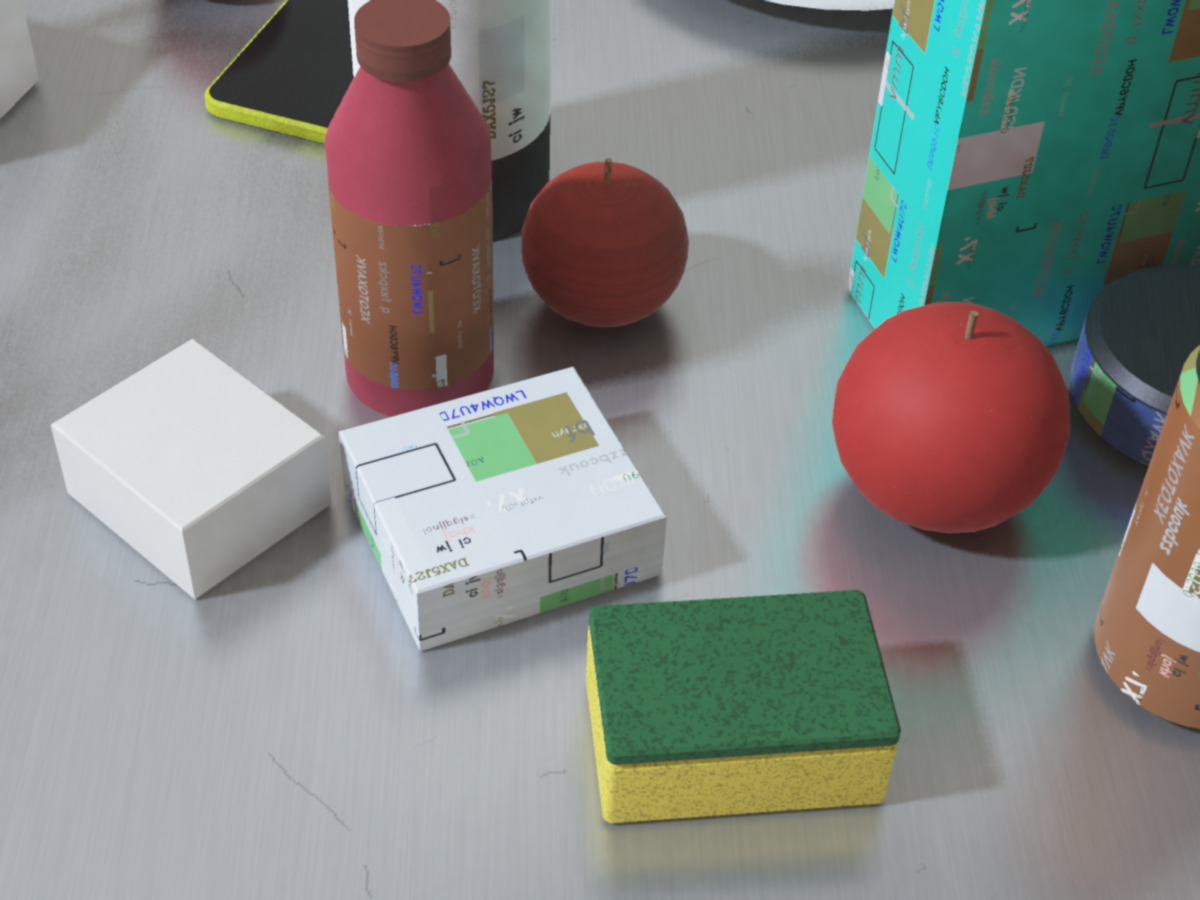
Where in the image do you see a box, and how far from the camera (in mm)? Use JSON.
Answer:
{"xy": [501, 506], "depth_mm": 602}

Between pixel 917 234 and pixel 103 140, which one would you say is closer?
pixel 917 234

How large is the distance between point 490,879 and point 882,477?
18.1cm

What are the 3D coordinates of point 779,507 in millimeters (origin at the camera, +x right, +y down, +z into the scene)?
(62, 20, 646)

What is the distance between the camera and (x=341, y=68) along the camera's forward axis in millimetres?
808

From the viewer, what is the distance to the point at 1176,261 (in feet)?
2.296

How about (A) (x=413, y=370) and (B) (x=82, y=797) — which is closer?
(B) (x=82, y=797)

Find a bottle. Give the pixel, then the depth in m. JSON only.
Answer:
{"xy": [411, 215], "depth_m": 0.605}

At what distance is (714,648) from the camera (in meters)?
0.556

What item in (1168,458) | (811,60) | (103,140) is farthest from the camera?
(811,60)

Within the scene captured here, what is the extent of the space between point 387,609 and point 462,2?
8.53 inches

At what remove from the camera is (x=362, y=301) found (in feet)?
2.092

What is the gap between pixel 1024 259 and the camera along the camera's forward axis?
66.9cm

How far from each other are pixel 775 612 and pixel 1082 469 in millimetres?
159

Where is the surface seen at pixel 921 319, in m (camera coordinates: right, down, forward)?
(0.105, -0.043, 0.612)

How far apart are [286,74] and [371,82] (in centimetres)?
22.8

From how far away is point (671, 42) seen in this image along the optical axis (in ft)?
2.771

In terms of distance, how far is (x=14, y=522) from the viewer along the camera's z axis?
2.070ft

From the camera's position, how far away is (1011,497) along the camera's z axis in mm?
604
